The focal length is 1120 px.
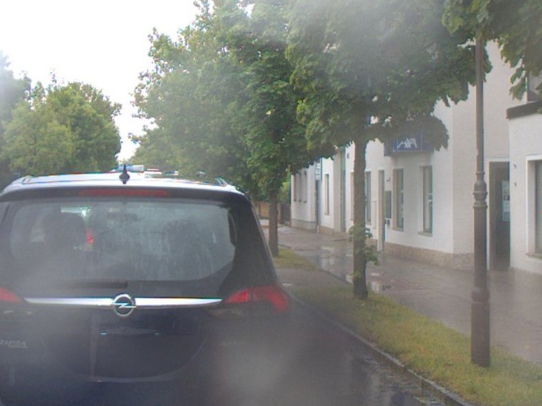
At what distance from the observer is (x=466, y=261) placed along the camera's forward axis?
25.3 m

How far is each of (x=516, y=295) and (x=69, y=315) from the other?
44.7 ft

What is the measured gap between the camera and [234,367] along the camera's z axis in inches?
205

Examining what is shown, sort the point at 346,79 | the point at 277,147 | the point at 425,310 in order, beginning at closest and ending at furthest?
the point at 346,79 < the point at 425,310 < the point at 277,147

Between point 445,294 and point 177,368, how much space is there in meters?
14.2

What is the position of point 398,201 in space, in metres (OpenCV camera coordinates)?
(3.61, -0.03, 32.53)

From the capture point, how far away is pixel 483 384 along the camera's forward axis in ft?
28.5

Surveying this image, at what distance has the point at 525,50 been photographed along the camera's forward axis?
7.47 m

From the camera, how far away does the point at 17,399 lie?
5064 millimetres

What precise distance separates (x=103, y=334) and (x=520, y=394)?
13.8ft

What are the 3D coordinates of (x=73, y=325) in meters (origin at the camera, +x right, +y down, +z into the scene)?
(-0.90, 0.54, 5.10)

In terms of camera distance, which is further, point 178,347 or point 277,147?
point 277,147

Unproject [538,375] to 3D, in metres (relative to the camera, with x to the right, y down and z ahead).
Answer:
(2.21, 1.37, 9.56)

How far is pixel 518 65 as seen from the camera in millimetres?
7451

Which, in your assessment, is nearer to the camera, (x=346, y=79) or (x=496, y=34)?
(x=496, y=34)

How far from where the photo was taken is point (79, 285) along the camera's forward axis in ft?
16.7

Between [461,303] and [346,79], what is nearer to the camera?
[346,79]

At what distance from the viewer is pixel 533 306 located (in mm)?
16348

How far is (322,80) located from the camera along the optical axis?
15548mm

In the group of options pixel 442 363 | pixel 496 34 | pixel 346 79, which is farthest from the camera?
pixel 346 79

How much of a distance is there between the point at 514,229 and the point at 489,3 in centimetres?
1385

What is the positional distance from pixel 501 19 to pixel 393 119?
892 centimetres

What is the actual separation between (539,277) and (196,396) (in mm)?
15099
